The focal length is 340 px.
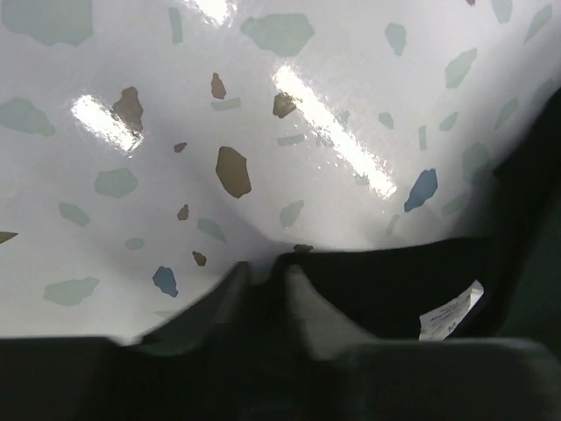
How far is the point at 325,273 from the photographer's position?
0.154 m

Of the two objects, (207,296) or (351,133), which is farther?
(351,133)

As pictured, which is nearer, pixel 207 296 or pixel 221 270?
pixel 207 296

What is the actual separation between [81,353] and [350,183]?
12.5 centimetres

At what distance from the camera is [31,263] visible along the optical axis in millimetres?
131

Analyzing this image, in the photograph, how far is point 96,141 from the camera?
0.393ft

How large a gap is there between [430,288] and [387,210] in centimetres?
4.2

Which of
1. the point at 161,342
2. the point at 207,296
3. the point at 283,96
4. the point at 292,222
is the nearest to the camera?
the point at 161,342

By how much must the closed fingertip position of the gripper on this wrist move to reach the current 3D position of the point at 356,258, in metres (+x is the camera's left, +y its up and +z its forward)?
(-0.040, 0.004, 0.008)

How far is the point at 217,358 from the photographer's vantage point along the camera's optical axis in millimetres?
67

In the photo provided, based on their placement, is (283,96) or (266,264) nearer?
(283,96)

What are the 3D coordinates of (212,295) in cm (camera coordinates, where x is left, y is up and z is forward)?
(2.2, -2.5, 10.3)

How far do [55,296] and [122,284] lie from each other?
26 mm

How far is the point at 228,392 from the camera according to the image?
0.078 meters

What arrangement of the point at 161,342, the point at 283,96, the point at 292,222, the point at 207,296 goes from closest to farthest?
1. the point at 161,342
2. the point at 207,296
3. the point at 283,96
4. the point at 292,222

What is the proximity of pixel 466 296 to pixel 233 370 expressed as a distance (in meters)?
0.119

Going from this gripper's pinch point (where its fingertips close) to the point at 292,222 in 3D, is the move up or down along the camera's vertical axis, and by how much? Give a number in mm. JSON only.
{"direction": "up", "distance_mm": 21}

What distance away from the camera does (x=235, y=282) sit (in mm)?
114

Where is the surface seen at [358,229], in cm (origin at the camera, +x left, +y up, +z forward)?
(-3.3, -0.7, 15.5)

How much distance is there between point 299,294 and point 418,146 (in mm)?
86

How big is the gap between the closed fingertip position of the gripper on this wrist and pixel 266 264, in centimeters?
0.5

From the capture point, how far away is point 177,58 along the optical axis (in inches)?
4.52

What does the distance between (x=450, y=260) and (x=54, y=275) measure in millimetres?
170

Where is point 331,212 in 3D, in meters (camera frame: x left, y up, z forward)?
(-0.020, 0.000, 0.149)

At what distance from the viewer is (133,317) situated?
15.0cm

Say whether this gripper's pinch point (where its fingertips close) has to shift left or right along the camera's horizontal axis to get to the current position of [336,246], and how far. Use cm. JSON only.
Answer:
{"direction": "right", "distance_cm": 3.1}

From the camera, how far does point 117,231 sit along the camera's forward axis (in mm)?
133
